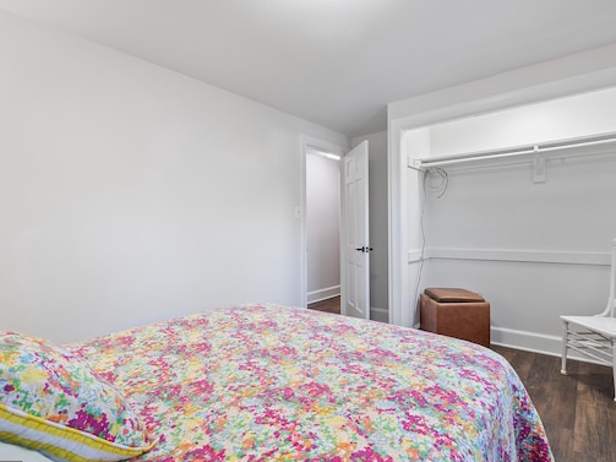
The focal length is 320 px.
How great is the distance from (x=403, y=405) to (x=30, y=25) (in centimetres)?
269

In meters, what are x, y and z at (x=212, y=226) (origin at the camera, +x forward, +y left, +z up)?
(2.77, 0.80, 0.04)

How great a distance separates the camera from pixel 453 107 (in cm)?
263

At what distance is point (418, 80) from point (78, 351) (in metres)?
2.78

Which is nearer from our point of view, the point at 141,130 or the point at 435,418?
the point at 435,418

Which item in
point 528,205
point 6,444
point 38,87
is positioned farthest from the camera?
point 528,205

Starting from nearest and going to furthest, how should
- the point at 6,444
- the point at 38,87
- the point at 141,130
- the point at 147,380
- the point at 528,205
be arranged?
the point at 6,444 → the point at 147,380 → the point at 38,87 → the point at 141,130 → the point at 528,205

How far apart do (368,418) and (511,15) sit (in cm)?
221

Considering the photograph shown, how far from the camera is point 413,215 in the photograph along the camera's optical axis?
333 cm

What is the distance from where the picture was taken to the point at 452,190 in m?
3.36

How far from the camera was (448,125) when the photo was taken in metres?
3.38

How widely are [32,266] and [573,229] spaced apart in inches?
157

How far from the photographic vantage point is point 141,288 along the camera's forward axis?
2349 mm

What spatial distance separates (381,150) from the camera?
3.96 m

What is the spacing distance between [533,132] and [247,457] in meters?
3.41

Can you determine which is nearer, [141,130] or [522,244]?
[141,130]

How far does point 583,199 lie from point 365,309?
2223mm

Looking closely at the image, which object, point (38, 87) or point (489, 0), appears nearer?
point (489, 0)

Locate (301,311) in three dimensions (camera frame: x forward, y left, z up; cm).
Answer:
(186, 3, -47)

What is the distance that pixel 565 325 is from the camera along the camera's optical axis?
7.88ft

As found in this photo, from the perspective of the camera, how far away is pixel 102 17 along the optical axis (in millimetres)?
1894

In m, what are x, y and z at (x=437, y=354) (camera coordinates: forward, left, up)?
(1.19, -0.50, -0.47)

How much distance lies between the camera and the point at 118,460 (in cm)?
73
